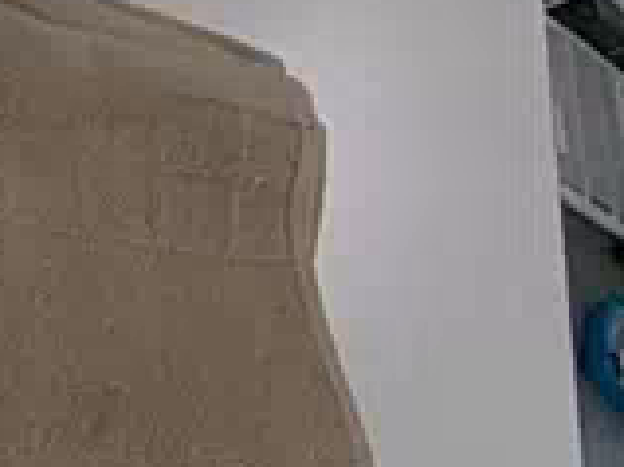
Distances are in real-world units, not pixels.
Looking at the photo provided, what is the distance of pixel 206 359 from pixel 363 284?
0.124 metres

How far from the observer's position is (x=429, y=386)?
1.351 feet

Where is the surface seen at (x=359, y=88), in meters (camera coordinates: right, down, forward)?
(0.023, -0.076, 0.451)

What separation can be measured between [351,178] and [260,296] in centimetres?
11.7

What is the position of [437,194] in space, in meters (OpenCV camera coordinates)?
(0.063, -0.022, 0.466)

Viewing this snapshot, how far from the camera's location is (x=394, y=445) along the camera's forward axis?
38.5 centimetres

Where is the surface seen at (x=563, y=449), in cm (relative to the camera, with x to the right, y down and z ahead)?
(12.1, 10.6, 46.4)

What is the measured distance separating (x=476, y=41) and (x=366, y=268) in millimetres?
206

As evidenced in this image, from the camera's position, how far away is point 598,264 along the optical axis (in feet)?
7.519

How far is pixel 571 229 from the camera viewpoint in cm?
225.0

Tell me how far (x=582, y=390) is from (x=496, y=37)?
1.651 meters

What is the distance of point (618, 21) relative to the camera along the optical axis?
279.2 centimetres

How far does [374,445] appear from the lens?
1.234 ft

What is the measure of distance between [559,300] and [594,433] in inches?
65.18

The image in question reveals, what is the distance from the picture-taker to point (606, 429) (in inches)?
81.99

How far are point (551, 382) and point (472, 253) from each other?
3.04 inches

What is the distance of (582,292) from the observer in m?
2.194

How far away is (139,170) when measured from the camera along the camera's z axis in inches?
11.56
